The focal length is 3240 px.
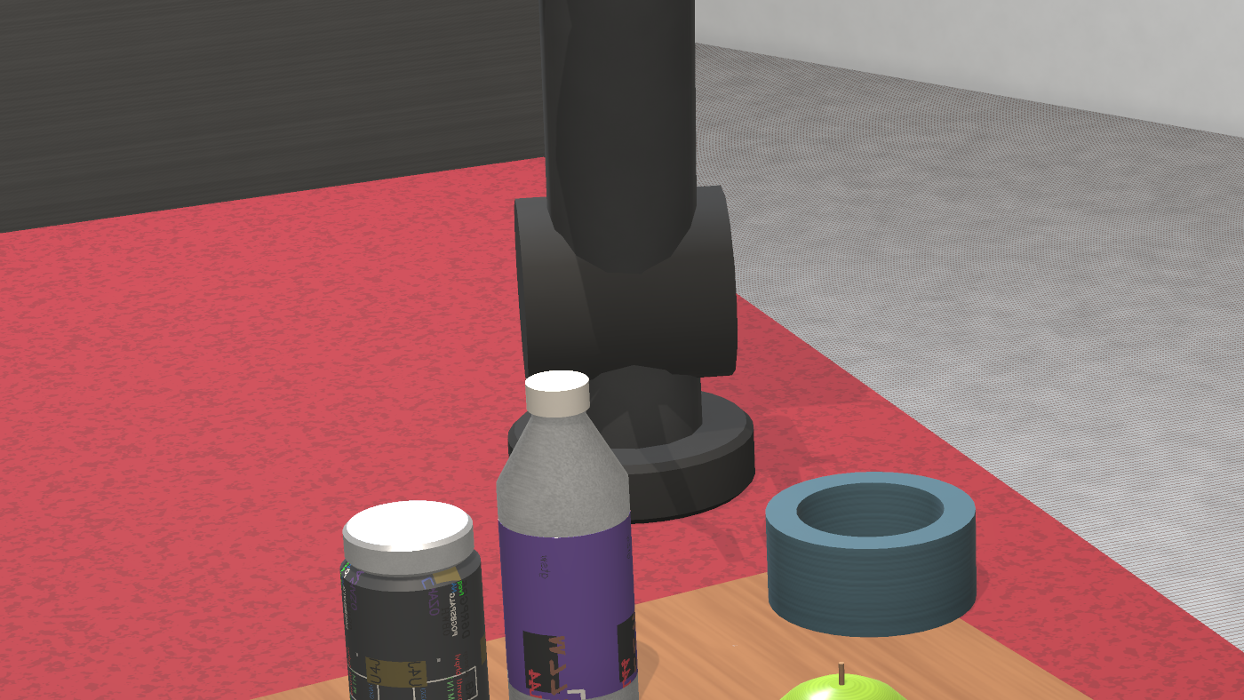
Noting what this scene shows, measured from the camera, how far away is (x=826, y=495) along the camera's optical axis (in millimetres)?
1700

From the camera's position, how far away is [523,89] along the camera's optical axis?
251.5 centimetres

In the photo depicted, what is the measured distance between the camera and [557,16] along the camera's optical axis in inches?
66.71

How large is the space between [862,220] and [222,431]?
10.189 ft

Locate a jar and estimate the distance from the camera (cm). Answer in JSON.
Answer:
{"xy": [413, 604], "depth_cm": 143.0}

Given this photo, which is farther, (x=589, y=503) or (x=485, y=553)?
(x=485, y=553)

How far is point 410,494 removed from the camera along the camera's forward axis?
1.854 meters

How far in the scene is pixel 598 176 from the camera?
1734 millimetres

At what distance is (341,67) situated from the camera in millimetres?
2458

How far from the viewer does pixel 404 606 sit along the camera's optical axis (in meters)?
1.431

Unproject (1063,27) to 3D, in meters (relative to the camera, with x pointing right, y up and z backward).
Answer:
(0.757, 0.554, -5.560)

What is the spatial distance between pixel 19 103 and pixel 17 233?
0.318 ft

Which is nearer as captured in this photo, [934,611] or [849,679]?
[849,679]

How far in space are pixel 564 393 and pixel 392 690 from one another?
0.165m

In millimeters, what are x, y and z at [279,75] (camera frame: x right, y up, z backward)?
(-258, 207, -2442)

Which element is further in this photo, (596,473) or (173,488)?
(173,488)

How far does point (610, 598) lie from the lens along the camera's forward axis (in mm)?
1533

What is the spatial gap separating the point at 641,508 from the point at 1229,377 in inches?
101.70
